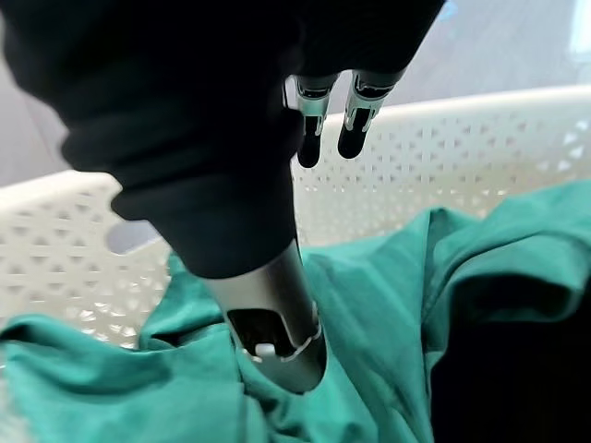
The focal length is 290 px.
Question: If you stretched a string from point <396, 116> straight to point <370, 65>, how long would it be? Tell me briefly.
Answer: Roughly 18.9 cm.

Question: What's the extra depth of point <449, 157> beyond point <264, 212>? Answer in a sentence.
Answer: I'd say 18.9 cm.

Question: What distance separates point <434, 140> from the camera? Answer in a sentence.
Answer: It's 24.8 cm away.

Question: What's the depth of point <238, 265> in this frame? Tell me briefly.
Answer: About 6.2 cm from the camera.

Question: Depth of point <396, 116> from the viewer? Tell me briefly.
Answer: Roughly 25.4 cm from the viewpoint.

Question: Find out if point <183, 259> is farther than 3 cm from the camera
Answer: Yes

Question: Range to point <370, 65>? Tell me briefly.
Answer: Estimated at 8.7 cm.

